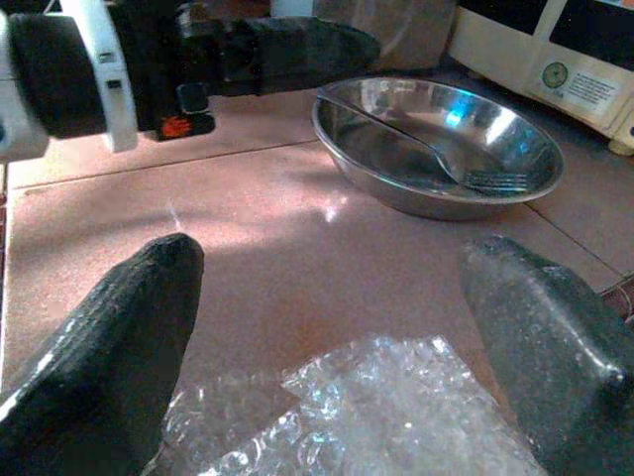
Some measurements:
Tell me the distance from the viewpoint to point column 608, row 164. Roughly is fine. 30 centimetres.
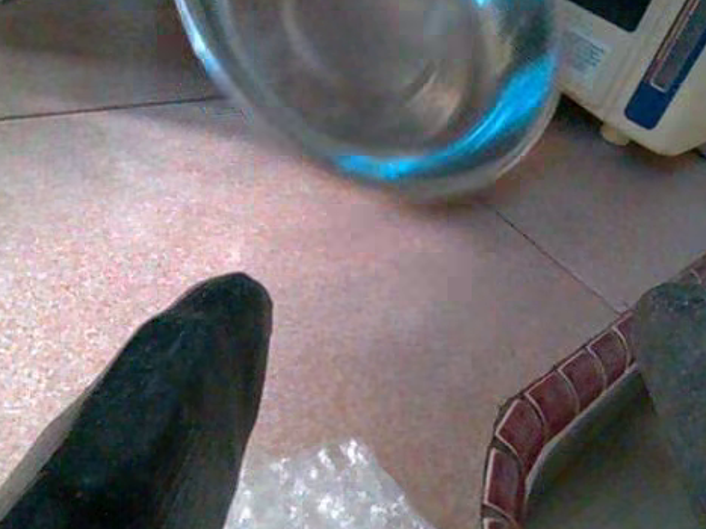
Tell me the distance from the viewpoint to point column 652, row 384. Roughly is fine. 9 centimetres.
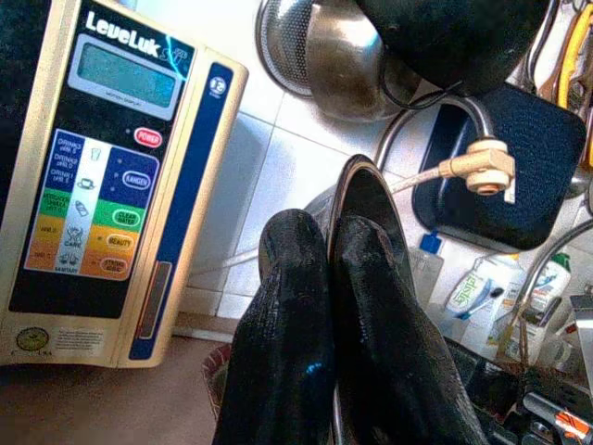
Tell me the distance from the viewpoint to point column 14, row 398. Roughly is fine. 26 centimetres.
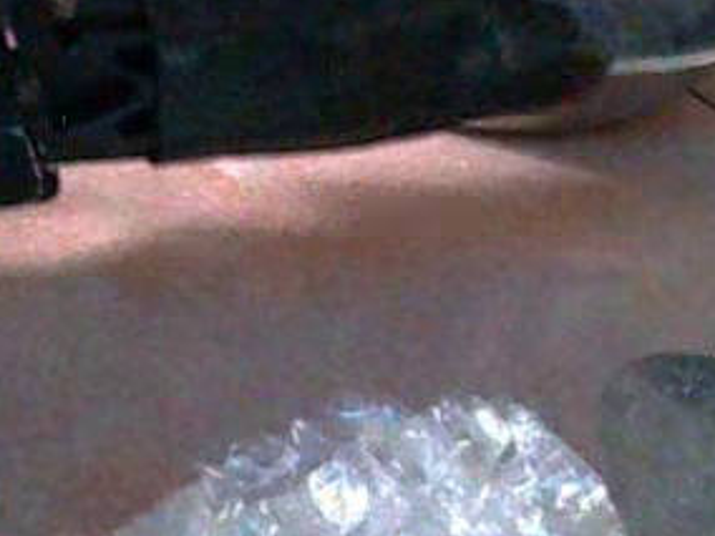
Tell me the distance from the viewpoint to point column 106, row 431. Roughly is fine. 17 centimetres.
